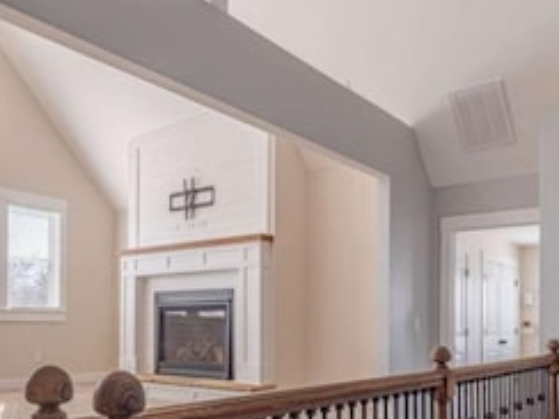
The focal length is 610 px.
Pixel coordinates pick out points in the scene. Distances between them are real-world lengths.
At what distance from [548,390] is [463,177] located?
2322 millimetres

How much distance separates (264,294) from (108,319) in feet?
8.35

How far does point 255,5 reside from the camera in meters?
5.41

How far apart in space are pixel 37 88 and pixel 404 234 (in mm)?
4105

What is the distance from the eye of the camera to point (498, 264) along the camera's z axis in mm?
7693

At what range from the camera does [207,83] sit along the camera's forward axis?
3.31 meters

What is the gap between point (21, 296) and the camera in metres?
6.38

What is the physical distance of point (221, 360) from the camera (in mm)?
5950

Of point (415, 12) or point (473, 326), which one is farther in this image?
point (473, 326)

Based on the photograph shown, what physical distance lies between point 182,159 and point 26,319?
96.0 inches

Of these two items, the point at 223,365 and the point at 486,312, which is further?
the point at 486,312

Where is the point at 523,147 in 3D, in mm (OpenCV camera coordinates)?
(1951, -439, 5667)

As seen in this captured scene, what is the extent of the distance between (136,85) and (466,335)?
4.16 metres

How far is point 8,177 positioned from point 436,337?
466cm

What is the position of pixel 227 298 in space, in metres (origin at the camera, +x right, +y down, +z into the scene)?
(-0.53, 0.90, 6.00)

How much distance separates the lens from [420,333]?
580cm

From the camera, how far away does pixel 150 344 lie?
6.60 m

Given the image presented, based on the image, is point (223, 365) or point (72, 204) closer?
point (223, 365)

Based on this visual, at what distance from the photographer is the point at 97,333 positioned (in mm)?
7055

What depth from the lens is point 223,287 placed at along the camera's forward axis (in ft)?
19.9

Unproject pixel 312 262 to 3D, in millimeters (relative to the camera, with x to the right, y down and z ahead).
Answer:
(296, 571, 6333)
